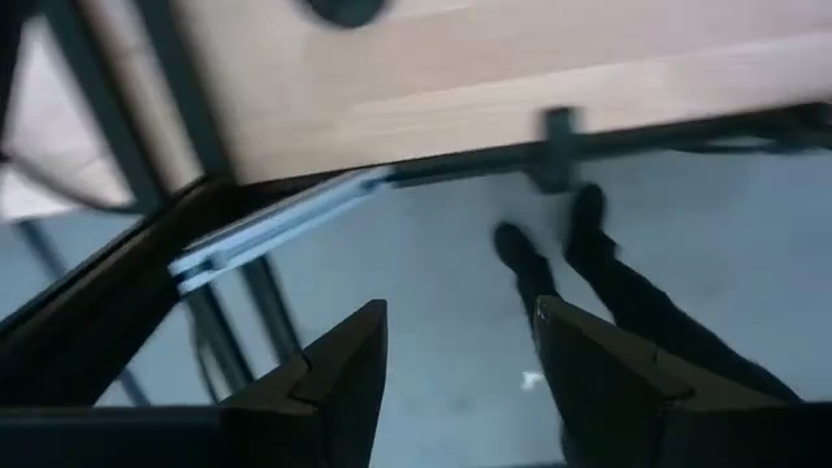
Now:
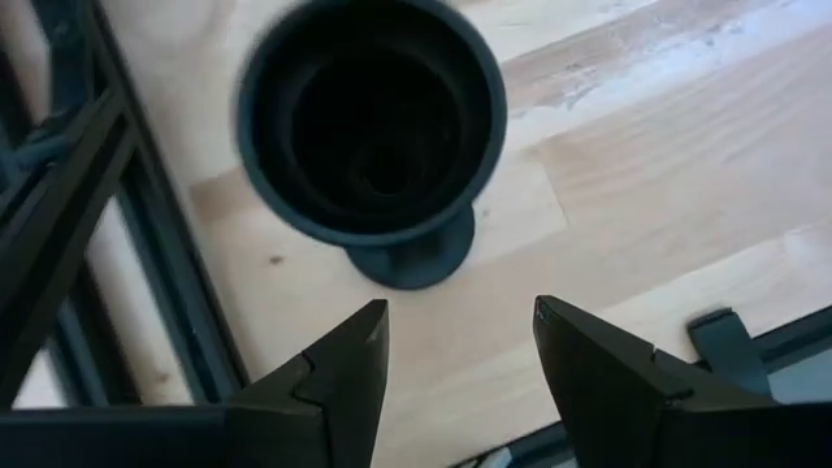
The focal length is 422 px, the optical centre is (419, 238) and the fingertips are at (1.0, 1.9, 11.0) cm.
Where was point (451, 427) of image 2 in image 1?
[351, 143]
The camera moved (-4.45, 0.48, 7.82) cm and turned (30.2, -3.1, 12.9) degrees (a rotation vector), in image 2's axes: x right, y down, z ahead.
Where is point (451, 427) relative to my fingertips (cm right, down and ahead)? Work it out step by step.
Same point in image 1: (351, 143)
Lens distortion: small
Without the rotation = (351, 143) rotated by (-30.2, 3.1, -12.9) degrees = (379, 385)
Parallax in x = 379 - 451 = -72 px
Pixels from centre = 379 - 419 = -40 px
Depth = (focal length * move right - pixels from centre * move ahead) / parallax = (422 * (-4.45) - (-40) * 7.82) / (-72) = (-1877.9 - (-312.8)) / (-72) = -1565.1 / (-72) = 21.7 cm
Right of the camera = (x - centre x) * depth / focal length = (451 - 419) * 21.7 / 422 = 1.6 cm
Down from the camera = (y - centre y) * depth / focal length = (427 - 238) * 21.7 / 422 = 9.7 cm
From the fingertips = (right, down, depth) - fingertips = (1.6, 9.7, 21.7) - (1.0, 1.9, 11.0) = (0.6, 7.8, 10.7) cm
Would closing now pinch that exact spot? no
